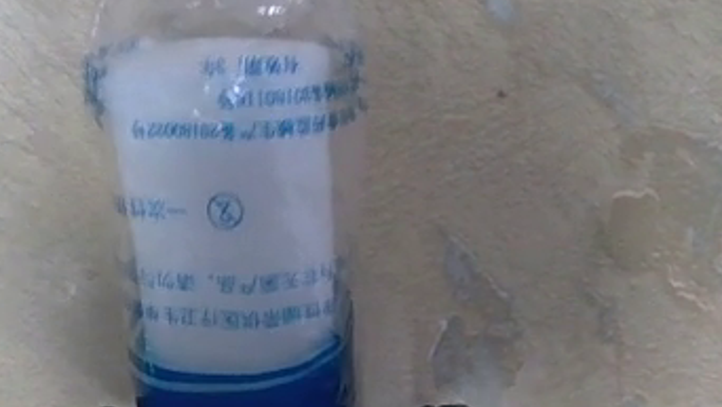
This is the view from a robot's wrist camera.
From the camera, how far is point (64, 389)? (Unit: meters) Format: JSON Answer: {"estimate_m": 0.153}
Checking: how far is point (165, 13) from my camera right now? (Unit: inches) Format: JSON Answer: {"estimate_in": 5.4}
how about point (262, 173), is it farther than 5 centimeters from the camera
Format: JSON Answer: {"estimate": true}
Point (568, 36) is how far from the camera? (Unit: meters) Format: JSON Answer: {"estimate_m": 0.142}
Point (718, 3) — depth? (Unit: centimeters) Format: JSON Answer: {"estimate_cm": 14.2}
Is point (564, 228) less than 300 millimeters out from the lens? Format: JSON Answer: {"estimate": true}
